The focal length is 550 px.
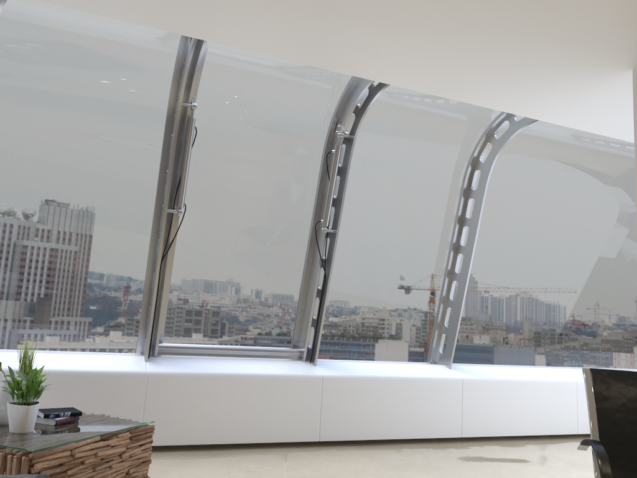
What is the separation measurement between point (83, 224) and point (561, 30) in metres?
3.83

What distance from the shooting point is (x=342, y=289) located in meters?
5.55

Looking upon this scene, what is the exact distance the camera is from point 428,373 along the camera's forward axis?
18.2 feet

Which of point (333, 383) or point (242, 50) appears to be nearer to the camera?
point (242, 50)

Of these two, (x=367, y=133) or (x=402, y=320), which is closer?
(x=367, y=133)

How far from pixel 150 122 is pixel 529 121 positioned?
3387 millimetres

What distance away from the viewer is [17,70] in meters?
4.22

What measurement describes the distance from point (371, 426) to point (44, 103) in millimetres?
3956

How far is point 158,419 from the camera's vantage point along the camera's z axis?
4.46 m

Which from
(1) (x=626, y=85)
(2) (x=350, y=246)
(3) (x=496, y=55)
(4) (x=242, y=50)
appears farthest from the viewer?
(2) (x=350, y=246)

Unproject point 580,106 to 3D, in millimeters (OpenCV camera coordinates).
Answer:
(2048, -1040, 4318)

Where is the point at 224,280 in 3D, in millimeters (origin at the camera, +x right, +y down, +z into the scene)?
(-872, 383, 5107)

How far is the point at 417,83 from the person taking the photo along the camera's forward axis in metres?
4.09

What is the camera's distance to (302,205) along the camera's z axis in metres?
5.25

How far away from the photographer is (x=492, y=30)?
3310mm

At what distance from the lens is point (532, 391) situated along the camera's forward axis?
19.4 ft

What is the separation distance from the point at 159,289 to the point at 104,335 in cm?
61

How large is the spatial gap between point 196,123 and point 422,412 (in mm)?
3446

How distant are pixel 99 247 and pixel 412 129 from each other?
308cm

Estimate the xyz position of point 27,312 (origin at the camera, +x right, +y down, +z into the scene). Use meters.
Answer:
(-2.41, 0.61, 4.57)

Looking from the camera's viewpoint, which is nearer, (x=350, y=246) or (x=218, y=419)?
(x=218, y=419)

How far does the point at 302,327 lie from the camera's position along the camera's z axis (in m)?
5.39

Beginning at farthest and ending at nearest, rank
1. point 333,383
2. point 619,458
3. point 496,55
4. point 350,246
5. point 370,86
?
point 350,246
point 333,383
point 370,86
point 496,55
point 619,458
